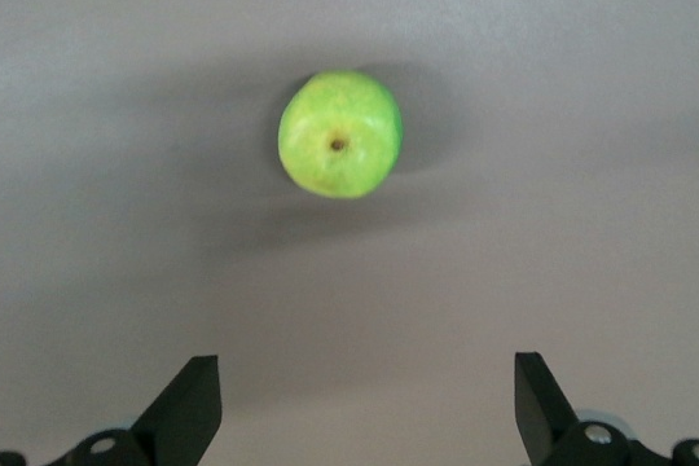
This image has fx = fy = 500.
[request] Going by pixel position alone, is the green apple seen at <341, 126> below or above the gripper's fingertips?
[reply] above
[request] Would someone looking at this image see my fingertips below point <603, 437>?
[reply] no
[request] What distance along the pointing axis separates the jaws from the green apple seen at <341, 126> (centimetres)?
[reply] 14.1
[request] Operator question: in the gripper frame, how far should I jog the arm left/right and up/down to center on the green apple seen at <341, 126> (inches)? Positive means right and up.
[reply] [-0.9, 3.0]
